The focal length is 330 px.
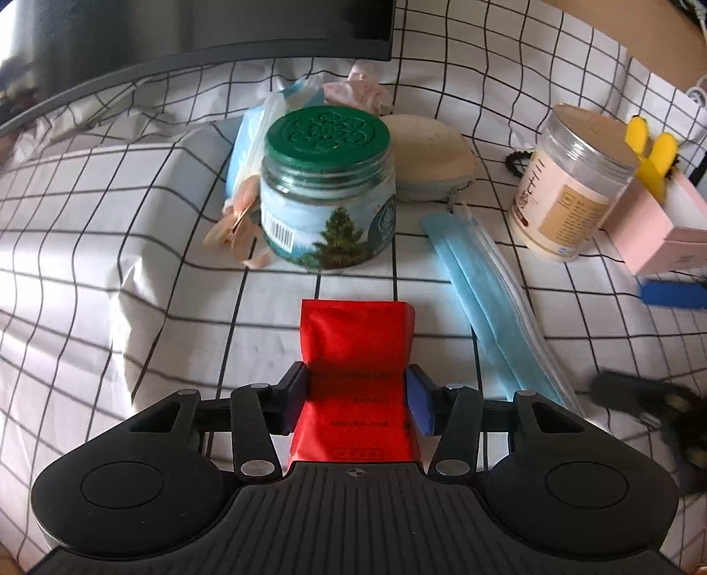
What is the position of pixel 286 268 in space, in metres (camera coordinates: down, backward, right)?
(-0.016, -0.211, -0.046)

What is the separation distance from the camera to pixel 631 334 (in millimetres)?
202

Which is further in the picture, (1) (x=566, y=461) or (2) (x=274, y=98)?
(2) (x=274, y=98)

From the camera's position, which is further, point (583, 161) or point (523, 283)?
point (523, 283)

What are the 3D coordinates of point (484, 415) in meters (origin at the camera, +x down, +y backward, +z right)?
(0.036, -0.087, 0.037)

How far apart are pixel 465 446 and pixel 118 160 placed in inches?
11.59

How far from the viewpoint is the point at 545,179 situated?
19.0cm

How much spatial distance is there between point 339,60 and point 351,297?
0.867ft

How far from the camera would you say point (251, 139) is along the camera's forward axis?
0.178 metres

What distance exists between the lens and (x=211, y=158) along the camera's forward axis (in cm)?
22.9

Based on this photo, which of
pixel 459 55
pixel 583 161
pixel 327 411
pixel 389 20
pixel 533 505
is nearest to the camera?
pixel 533 505

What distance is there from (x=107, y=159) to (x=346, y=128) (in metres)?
0.210

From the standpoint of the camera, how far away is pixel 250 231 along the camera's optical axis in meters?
0.206

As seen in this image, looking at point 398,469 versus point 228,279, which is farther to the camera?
point 228,279

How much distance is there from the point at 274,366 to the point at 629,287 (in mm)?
303

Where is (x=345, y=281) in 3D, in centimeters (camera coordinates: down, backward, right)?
(-0.7, -20.9, -0.8)

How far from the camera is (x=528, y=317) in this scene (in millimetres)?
193

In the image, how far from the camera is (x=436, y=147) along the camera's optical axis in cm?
23.3

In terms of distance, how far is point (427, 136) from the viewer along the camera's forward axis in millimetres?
237

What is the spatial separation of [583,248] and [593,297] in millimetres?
50

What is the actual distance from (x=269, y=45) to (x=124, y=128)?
0.623ft

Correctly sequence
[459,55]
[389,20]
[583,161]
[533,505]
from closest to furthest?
[533,505]
[583,161]
[389,20]
[459,55]

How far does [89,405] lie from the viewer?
144 mm
